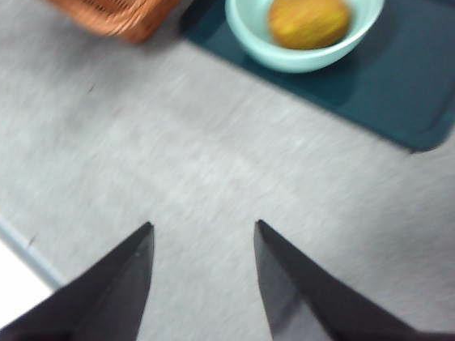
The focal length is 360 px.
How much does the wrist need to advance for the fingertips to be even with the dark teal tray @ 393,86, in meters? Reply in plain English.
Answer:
The forward distance from the fingertips along the approach axis to the dark teal tray @ 393,86 is 0.209 m.
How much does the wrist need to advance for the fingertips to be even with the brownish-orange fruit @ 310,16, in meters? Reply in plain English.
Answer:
The forward distance from the fingertips along the approach axis to the brownish-orange fruit @ 310,16 is 0.221 m.
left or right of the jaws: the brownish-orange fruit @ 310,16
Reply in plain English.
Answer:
To center on the brownish-orange fruit @ 310,16, the arm must translate right.
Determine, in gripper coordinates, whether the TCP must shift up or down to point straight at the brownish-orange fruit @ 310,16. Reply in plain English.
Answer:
For pointing at the brownish-orange fruit @ 310,16, the required vertical shift in the gripper's own frame is up.
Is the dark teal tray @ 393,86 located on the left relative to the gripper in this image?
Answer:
nope
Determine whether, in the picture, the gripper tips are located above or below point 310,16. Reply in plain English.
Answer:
In the picture, the gripper tips are below point 310,16.
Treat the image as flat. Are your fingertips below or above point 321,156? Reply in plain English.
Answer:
The fingertips appear below point 321,156 in the image.
